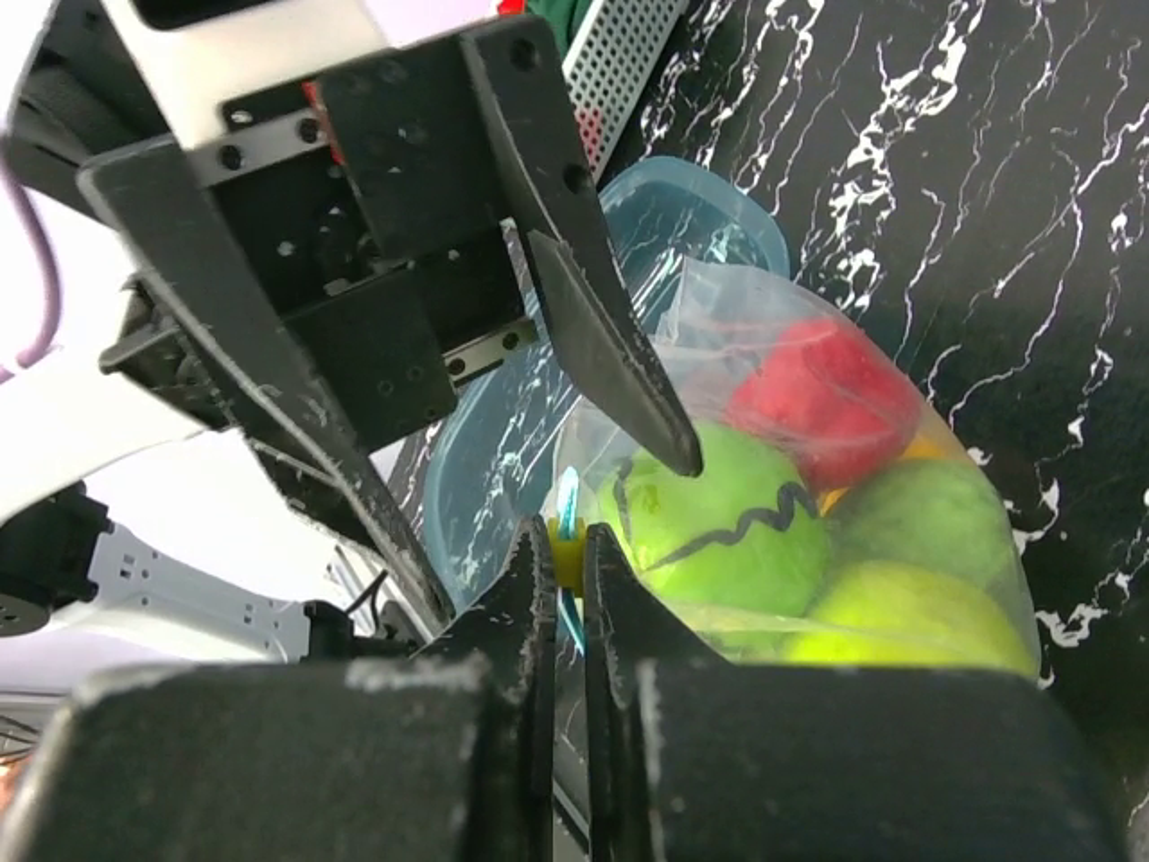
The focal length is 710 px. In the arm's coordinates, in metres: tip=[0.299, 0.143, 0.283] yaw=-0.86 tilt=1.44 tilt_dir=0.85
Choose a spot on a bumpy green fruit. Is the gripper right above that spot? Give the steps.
Bumpy green fruit: at (731, 537)
Spot straight below the gripper: (801, 607)
Gap right in the picture ≈ -0.009 m
Gap up in the picture ≈ 0.019 m
Picture right, in the arm's axes = (cos(yaw), sin(yaw)) = (cos(-0.86), sin(-0.86)) = (0.652, -0.758)
Picture up, in the arm's axes = (-sin(yaw), cos(yaw)) = (0.758, 0.652)
Move = gap right × picture right + gap up × picture up = -0.009 × (0.652, -0.758) + 0.019 × (0.758, 0.652) = (0.009, 0.019) m
New position = tip + move = (0.299, 0.143) + (0.009, 0.019) = (0.308, 0.162) m
Length of the move = √(0.009² + 0.019²) = 0.021 m
Lined up (within 0.02 m)? 0.021 ≥ 0.02, so no
